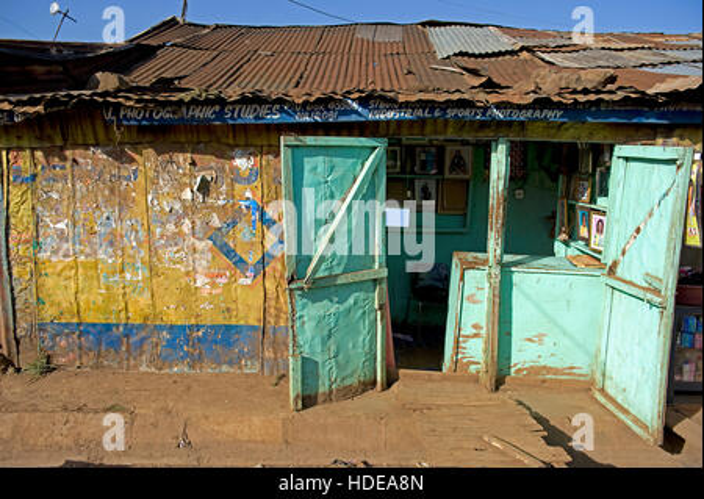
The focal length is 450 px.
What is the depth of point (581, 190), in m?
5.615
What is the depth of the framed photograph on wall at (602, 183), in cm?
508.2
